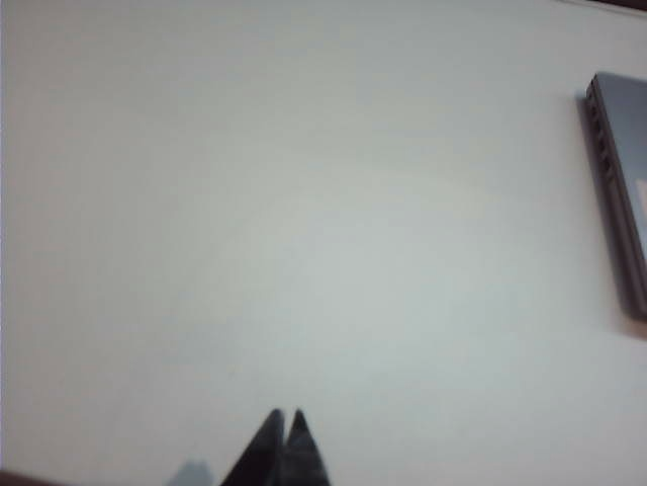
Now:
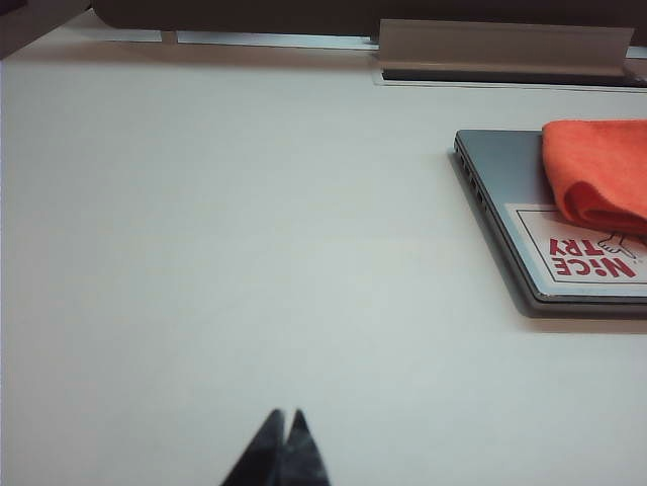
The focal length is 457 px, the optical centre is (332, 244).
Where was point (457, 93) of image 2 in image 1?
[599, 20]
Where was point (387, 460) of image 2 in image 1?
[454, 443]
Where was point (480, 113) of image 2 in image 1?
[623, 52]
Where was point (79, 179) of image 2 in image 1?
[170, 62]
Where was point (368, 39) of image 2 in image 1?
out of view
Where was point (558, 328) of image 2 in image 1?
out of view
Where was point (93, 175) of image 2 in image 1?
[185, 59]
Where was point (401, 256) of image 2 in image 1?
[502, 219]
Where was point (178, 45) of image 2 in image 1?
out of view
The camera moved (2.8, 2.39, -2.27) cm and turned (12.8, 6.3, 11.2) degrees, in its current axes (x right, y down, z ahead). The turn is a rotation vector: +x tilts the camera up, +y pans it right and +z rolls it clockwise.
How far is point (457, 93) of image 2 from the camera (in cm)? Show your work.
In image 1: (599, 20)
Lens distortion: small
With the camera's turn undone = (599, 20) rotated by (-12.8, -6.3, -11.2) degrees = (485, 107)
Shift in x = 485 − 457 = 28 px
Pixels from centre = 485 − 332 = 153 px
Depth = (focal length × move right − pixels from centre × move ahead) / shift = (457 × 2.8 − 153 × (-2.27)) / 28 = (1279.6 − (-347.31)) / 28 = 1626.91 / 28 = 58.1 cm
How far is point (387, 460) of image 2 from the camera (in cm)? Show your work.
In image 1: (454, 443)
Lens distortion: small
With the camera's turn undone = (454, 443) rotated by (-12.8, -6.3, -11.2) degrees = (464, 544)
Shift in y = 544 − 460 = 84 px
Pixels from centre = 544 − 244 = 300 px
Depth = (focal length × move down − pixels from centre × move ahead) / shift = (457 × 2.39 − 300 × (-2.27)) / 84 = (1092.23 − (-681)) / 84 = 1773.23 / 84 = 21.1 cm
